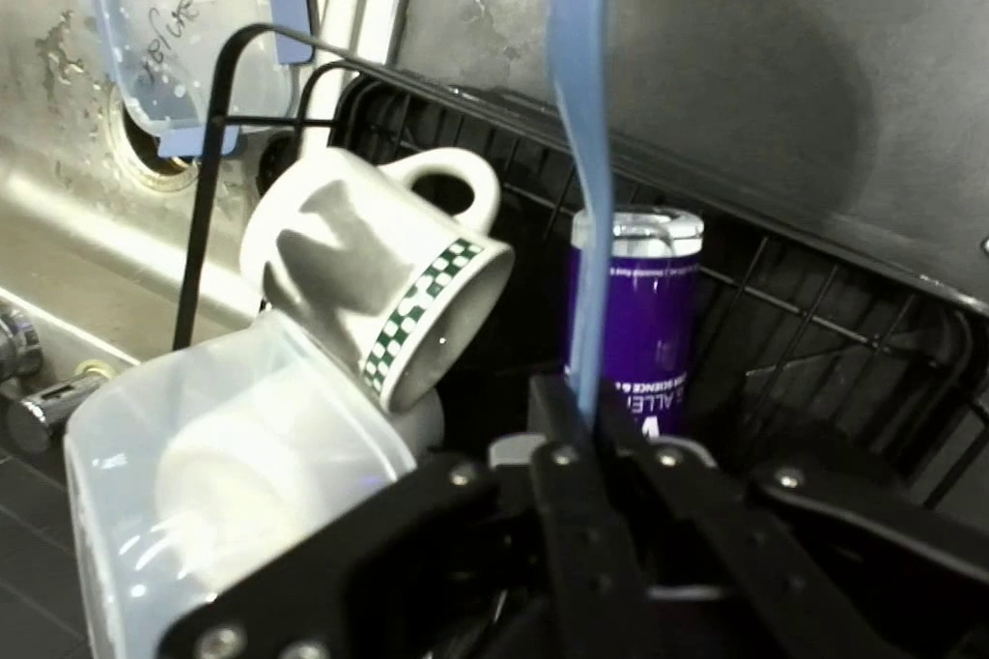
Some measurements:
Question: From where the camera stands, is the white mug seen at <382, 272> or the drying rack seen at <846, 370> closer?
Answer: white mug

